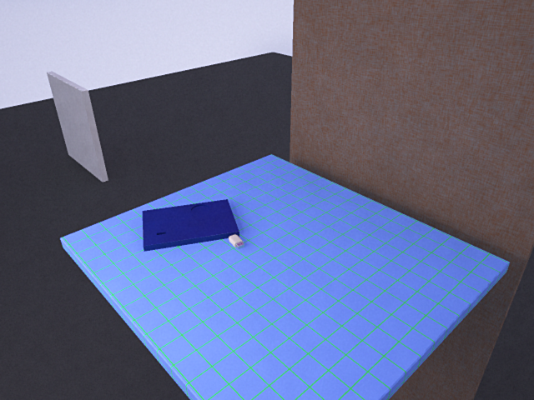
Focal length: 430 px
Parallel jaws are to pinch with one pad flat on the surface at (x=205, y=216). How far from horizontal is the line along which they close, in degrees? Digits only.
85

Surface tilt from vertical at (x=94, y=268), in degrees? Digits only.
89

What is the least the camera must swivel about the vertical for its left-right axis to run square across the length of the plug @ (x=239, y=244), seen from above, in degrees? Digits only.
31

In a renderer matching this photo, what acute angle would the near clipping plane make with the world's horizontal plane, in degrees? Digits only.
59

